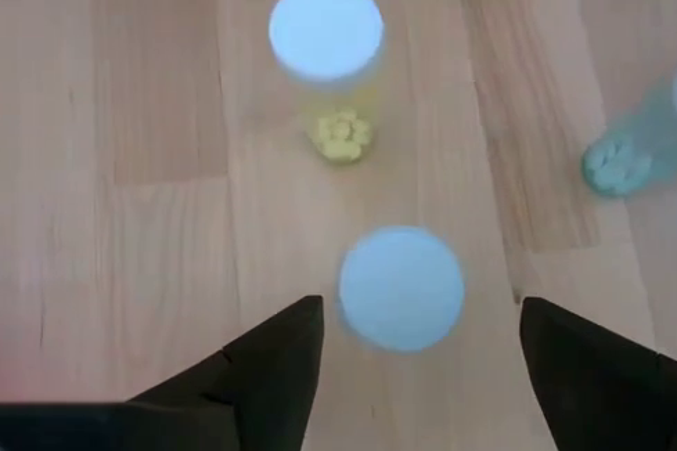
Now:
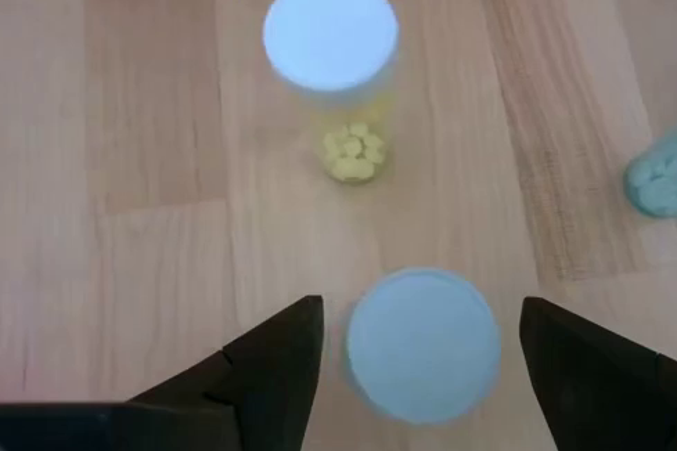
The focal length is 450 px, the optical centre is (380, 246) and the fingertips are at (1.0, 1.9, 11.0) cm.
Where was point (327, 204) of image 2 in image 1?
[318, 182]
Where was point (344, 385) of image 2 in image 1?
[341, 335]
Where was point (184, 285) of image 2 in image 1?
[189, 256]
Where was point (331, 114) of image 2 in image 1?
[324, 100]
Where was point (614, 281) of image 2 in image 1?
[570, 254]
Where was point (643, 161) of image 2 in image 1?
[597, 146]
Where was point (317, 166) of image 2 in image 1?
[310, 147]
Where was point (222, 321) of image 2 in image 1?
[223, 291]
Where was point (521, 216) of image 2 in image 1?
[490, 195]
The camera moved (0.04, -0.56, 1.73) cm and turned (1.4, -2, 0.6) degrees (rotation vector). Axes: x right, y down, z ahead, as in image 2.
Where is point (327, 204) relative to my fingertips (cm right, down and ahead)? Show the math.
Match in image 1: (318, 182)
Lens distortion: small, but the parallax is too slight for a reliable depth
Depth ≈ 14.5 cm
Right of the camera = (x - centre x) · depth / focal length = (327 - 380) · 14.5 / 450 = -1.7 cm
Down from the camera = (y - centre y) · depth / focal length = (204 - 246) · 14.5 / 450 = -1.4 cm
From the fingertips = (right, down, depth) - fingertips = (-1.7, -1.4, 14.5) - (1.0, 1.9, 11.0) = (-2.7, -3.3, 3.5) cm
Is that point where the fingertips would close? no
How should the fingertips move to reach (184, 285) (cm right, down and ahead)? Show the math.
Match in image 1: (189, 256)
Lens distortion: small
Corrected for the turn = (189, 256) rotated by (-1.4, 2, -0.6) degrees = (207, 269)
Shift in x = 207 - 184 = 23 px
Pixels from centre = 207 - 380 = -173 px
Depth = (focal length · move right - pixels from centre · move ahead) / shift = (450 · 0.04 - (-173) · 1.73) / 23 = (18 - (-299.29)) / 23 = 317.29 / 23 = 13.8 cm
Right of the camera = (x - centre x) · depth / focal length = (184 - 380) · 13.8 / 450 = -6.0 cm
Down from the camera = (y - centre y) · depth / focal length = (285 - 246) · 13.8 / 450 = 1.2 cm
From the fingertips = (right, down, depth) - fingertips = (-6.0, 1.2, 13.8) - (1.0, 1.9, 11.0) = (-7.0, -0.7, 2.8) cm
Is that point where the fingertips would close? no
